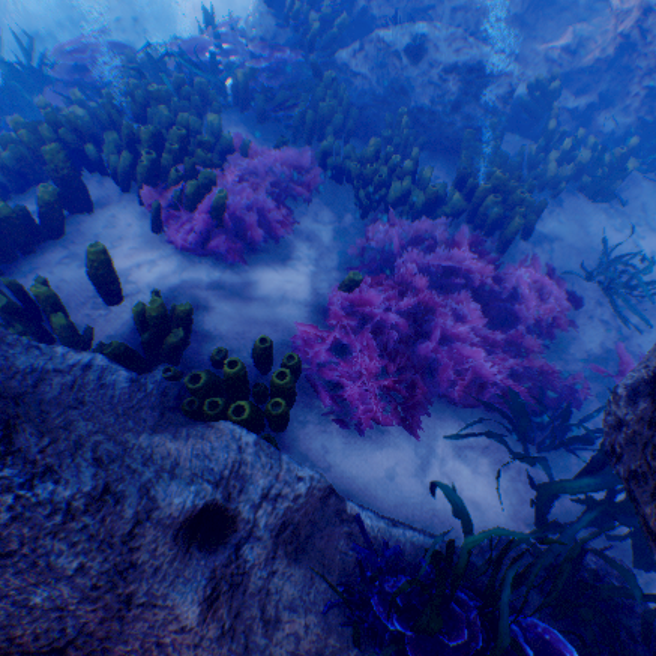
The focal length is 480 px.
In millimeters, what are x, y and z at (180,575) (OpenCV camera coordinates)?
(-824, 1412, 2699)

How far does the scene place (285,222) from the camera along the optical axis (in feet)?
20.1

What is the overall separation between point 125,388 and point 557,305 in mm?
5188

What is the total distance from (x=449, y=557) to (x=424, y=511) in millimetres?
1116

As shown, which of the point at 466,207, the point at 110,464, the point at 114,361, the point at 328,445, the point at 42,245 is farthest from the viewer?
the point at 466,207

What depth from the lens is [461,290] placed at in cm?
547

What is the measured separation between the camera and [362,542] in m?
3.37

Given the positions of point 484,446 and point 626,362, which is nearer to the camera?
point 484,446

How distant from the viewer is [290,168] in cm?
676

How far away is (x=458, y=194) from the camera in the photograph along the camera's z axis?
6667 millimetres

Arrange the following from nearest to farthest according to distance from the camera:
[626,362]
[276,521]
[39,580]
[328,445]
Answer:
1. [39,580]
2. [276,521]
3. [328,445]
4. [626,362]

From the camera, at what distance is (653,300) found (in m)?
6.89

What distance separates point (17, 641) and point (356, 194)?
5932 mm

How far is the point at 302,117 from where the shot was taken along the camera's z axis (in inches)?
303

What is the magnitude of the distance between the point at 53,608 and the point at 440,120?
307 inches

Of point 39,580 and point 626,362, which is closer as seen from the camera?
point 39,580

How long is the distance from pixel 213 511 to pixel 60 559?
848mm

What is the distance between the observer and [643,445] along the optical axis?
2629 mm

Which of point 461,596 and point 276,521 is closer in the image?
point 461,596

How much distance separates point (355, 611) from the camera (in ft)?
9.45

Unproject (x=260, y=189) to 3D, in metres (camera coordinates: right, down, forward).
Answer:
(-0.77, -1.63, 6.17)

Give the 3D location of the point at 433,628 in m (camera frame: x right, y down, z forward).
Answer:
(0.61, 1.76, 2.58)

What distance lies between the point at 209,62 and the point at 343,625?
9.00 m
